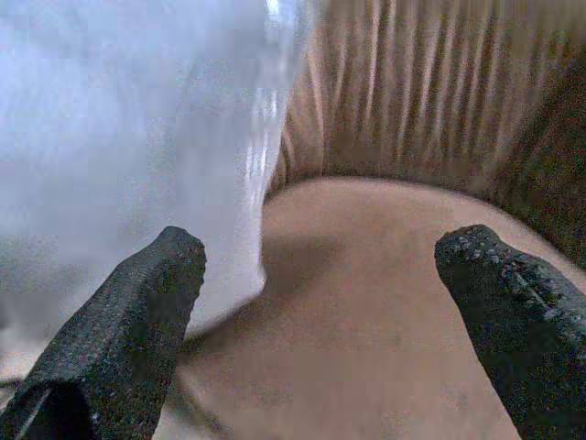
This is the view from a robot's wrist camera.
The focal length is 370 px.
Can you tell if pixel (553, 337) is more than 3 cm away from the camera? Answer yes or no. Yes.
